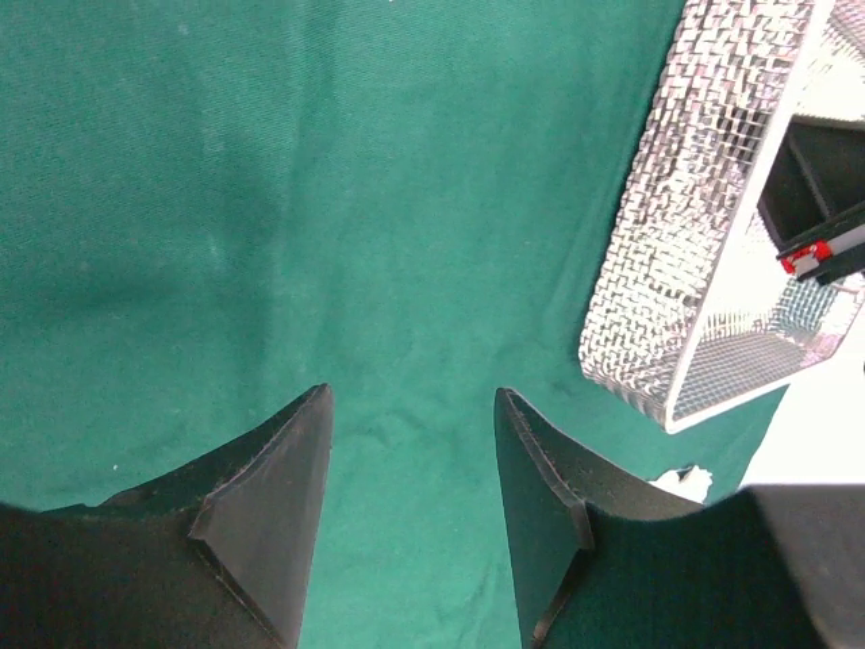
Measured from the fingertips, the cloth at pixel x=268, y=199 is 79 mm away.
